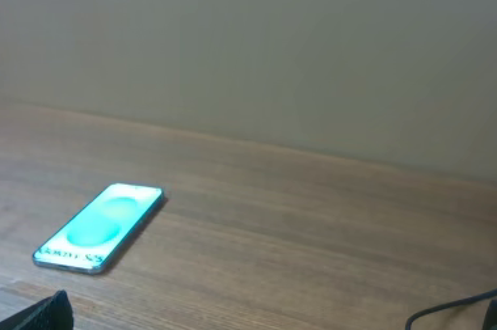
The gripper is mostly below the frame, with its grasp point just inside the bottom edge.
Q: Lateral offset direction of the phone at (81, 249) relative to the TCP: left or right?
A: left
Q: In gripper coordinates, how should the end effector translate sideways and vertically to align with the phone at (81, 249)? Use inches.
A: 7.1 to the left / 6.3 down
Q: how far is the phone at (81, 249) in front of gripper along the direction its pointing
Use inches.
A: 9.7
